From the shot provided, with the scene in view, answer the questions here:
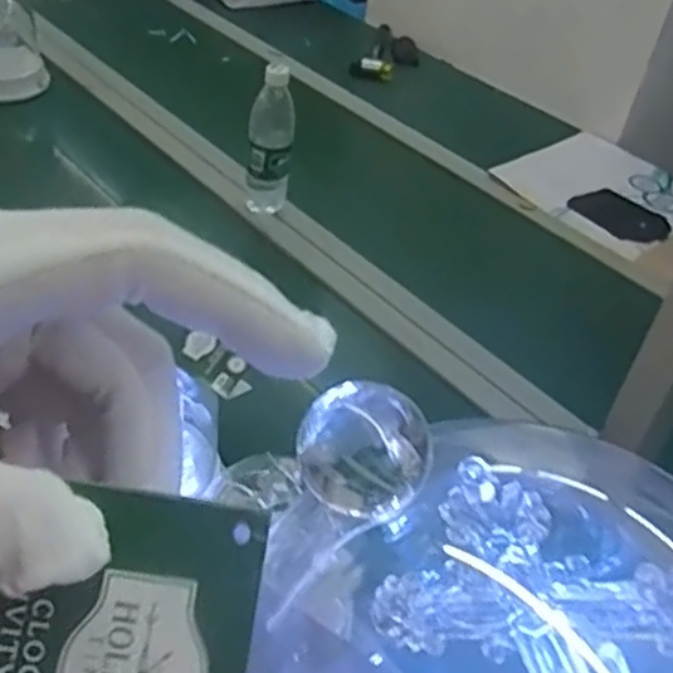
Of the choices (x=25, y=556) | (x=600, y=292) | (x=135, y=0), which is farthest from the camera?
(x=135, y=0)

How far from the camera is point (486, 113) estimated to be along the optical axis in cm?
157.6

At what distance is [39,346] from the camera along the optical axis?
16.2cm

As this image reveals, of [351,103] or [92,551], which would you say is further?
[351,103]

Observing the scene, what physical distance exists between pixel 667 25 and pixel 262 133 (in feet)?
2.513

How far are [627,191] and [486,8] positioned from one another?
527mm

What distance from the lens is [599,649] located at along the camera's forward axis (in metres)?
0.210

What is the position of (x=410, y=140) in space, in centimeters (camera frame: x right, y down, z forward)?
(13.2, -35.2, 142.0)

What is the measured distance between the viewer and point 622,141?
4.925ft

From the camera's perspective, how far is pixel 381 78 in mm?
1583

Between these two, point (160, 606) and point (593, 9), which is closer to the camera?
point (160, 606)

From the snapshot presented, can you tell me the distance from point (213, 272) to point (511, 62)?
161.8cm

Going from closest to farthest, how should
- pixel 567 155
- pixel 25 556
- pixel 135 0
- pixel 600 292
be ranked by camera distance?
1. pixel 25 556
2. pixel 600 292
3. pixel 567 155
4. pixel 135 0

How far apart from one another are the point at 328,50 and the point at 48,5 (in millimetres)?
601

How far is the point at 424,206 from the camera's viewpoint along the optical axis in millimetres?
1395

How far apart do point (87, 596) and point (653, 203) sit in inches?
53.63

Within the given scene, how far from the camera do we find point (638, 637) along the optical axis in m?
0.206

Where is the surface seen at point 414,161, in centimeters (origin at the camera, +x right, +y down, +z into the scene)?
(14.0, -31.6, 143.5)

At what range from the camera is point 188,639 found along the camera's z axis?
151mm

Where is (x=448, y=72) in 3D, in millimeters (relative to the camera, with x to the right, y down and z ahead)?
(228, -539, 1612)

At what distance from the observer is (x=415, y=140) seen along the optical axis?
1.421 metres

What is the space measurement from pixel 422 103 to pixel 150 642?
1.551 meters

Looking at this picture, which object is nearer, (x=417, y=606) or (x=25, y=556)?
(x=25, y=556)
